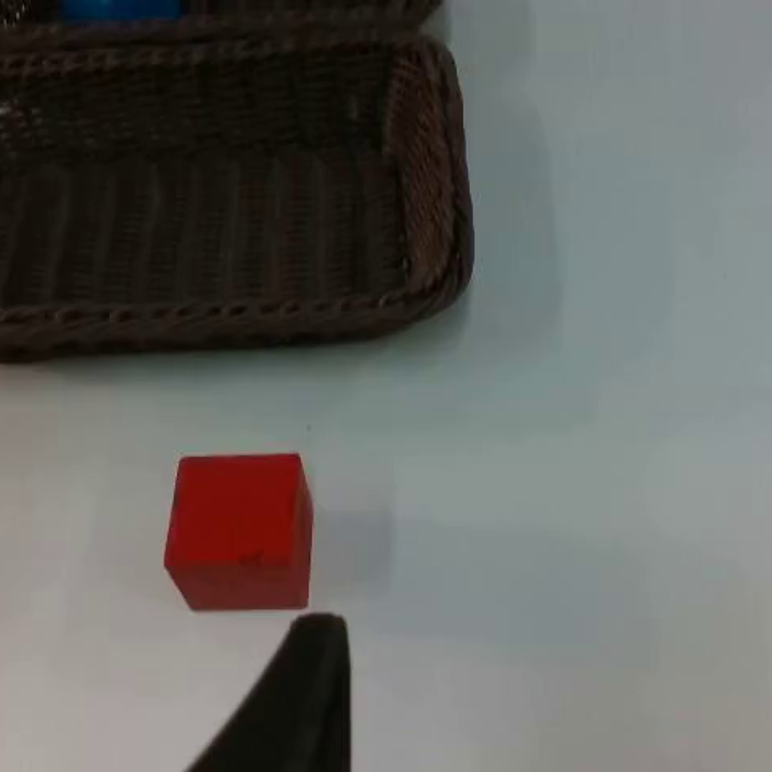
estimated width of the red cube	0.06 m
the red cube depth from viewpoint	0.37 m
